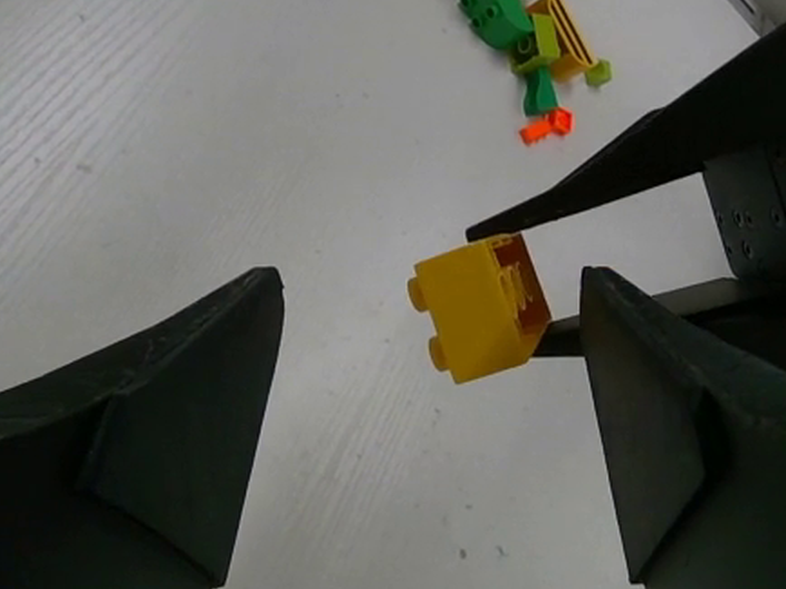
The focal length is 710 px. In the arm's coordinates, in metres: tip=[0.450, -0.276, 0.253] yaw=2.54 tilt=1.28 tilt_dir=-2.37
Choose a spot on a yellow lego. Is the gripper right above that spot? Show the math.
Yellow lego: at (479, 289)
Spot straight below the gripper: (177, 375)
Error right in the picture ≈ 0.022 m
Error up in the picture ≈ 0.003 m
Picture right, in the arm's axes = (cos(yaw), sin(yaw)) = (cos(2.54), sin(2.54)) = (-0.824, 0.566)
Picture up, in the arm's axes = (-sin(yaw), cos(yaw)) = (-0.566, -0.824)
Move = error right · picture right + error up · picture up = 0.022 · (-0.824, 0.566) + 0.003 · (-0.566, -0.824) = (-0.020, 0.010) m
Target = tip + move = (0.450, -0.276) + (-0.020, 0.010) = (0.430, -0.266) m
Length of the move = √((-0.020)² + 0.010²) = 0.022 m
Lined up (within 0.02 m)? 0.022 ≥ 0.02, so no
